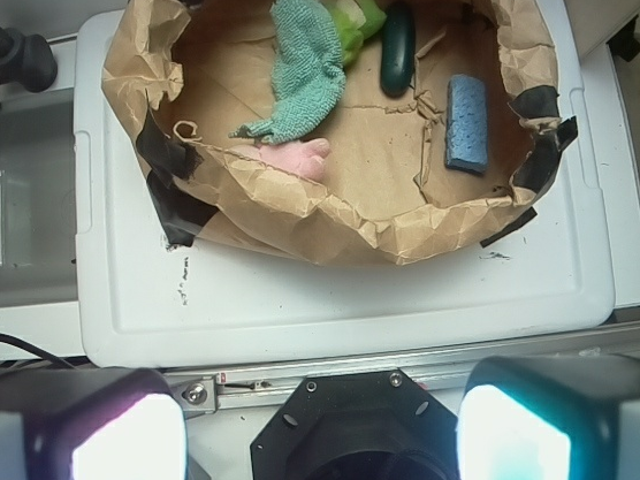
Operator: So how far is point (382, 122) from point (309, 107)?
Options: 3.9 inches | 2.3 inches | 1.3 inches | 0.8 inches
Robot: 2.3 inches
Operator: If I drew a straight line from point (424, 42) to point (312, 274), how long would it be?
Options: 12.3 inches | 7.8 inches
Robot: 7.8 inches
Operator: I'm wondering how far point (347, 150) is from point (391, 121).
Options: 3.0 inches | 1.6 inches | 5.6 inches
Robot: 1.6 inches
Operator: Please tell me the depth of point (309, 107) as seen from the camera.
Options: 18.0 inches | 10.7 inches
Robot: 10.7 inches
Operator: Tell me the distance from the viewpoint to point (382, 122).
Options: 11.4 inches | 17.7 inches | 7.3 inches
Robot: 11.4 inches
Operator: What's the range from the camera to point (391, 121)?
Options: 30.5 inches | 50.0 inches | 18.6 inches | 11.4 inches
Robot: 11.4 inches
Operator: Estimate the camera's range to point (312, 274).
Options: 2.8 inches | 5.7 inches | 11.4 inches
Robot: 11.4 inches
